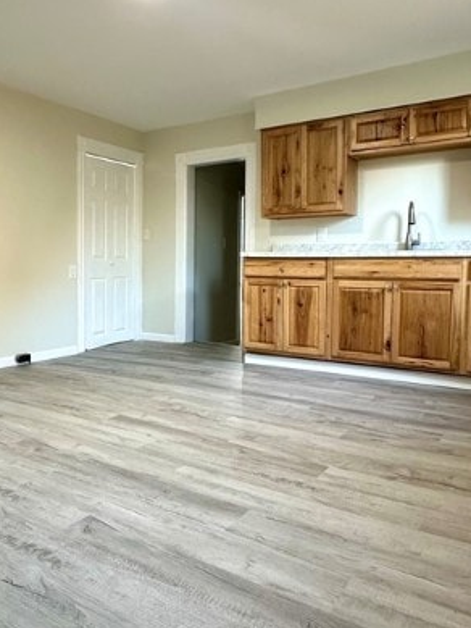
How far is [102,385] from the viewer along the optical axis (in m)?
3.59

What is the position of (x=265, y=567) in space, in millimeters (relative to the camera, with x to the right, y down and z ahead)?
(80, 755, 1480)

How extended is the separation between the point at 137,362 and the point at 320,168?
2.41 meters

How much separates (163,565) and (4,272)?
11.2 ft

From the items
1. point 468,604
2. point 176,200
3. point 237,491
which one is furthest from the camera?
point 176,200

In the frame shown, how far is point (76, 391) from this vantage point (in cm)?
339

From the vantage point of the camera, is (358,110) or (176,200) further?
(176,200)

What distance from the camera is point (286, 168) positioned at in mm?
4447

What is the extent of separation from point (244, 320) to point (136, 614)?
3.35 m

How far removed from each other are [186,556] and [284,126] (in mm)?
3871

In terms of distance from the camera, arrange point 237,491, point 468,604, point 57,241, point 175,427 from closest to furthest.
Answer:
point 468,604
point 237,491
point 175,427
point 57,241

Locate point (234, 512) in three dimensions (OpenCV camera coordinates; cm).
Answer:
(-1, 72, 179)

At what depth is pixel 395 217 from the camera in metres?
4.27

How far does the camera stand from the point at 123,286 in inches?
218

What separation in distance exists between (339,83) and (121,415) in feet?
10.7

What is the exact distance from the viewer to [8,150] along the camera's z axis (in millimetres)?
4065

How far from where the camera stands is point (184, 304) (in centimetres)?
558

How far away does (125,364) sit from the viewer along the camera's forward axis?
440 centimetres

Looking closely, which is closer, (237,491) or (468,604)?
(468,604)

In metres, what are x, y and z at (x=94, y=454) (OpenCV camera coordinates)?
(-0.69, 0.67, 2.28)

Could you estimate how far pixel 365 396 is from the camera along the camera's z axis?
348cm

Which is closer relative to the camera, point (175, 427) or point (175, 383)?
point (175, 427)

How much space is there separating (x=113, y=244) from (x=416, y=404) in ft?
11.7
